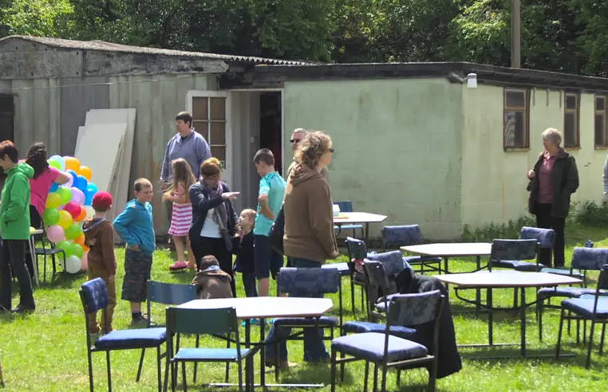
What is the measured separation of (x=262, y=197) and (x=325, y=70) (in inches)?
321

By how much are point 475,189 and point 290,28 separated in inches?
698

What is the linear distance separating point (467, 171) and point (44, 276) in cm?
685

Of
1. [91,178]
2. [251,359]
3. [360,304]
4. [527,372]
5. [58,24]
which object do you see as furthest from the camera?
[58,24]

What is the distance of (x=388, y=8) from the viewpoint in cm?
3601

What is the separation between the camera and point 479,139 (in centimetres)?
1735

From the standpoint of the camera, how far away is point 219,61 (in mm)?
17486

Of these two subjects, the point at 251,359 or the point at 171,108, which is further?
the point at 171,108

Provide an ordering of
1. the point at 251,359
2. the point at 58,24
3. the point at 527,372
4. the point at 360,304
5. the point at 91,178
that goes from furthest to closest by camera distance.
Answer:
the point at 58,24
the point at 91,178
the point at 360,304
the point at 527,372
the point at 251,359

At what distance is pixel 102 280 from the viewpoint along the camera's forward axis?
311 inches

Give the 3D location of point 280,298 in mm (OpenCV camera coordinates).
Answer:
(-168, 729, 7919)

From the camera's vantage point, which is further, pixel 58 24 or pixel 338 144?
pixel 58 24

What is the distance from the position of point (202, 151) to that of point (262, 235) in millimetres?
4193

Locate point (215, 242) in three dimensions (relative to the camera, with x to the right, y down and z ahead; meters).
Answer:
(-0.82, 0.43, 10.30)

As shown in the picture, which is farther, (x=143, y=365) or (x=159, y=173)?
(x=159, y=173)

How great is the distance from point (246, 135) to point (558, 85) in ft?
18.2

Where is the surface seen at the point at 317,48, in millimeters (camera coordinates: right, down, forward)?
(392, -4545, 34603)

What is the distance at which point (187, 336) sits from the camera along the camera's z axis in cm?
1017

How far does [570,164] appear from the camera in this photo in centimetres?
1233

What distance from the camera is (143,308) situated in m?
11.5

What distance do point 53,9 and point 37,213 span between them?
64.7ft

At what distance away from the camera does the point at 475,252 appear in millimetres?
10258

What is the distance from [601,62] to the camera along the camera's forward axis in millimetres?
30595
